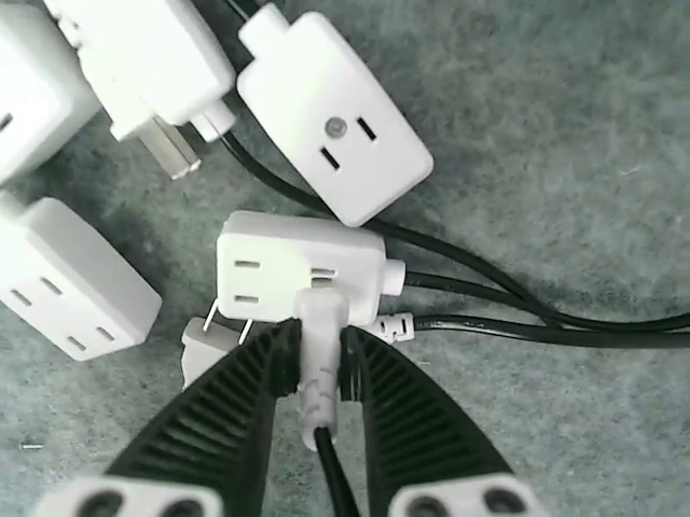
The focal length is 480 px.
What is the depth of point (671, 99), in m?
0.131
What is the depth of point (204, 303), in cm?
17.1
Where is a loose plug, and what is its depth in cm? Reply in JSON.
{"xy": [207, 343], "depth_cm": 16.9}
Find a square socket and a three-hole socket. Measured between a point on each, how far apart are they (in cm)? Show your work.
Square socket: pixel (66, 275), depth ≈ 15.0 cm
Three-hole socket: pixel (333, 129), depth ≈ 12.7 cm
Offset across the image ≈ 9.2 cm
Depth offset = 15.0 - 12.7 = 2.3 cm
Straight-line distance = √(offset across the image² + depth offset²) = √(9.2² + 2.3²) = 9.5 cm
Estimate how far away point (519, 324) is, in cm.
15.7
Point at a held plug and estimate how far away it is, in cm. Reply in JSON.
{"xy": [322, 313], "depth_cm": 13.5}
